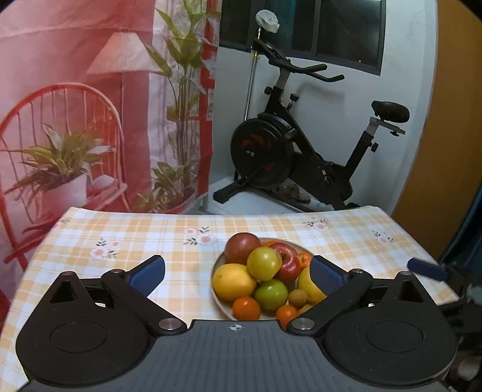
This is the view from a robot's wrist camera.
Measured from the camera's view, what's the offset of the yellow-green apple @ (264, 263) from the black exercise bike @ (289, 157) in left/right, up/down and forward/back? Give it in cm.
=> Left 27.6 cm / down 35.8 cm / back 100.9 cm
With the gripper fingers opening to 3 cm, is the yellow-green apple too wide to fit between them? Return a boolean.
=> True
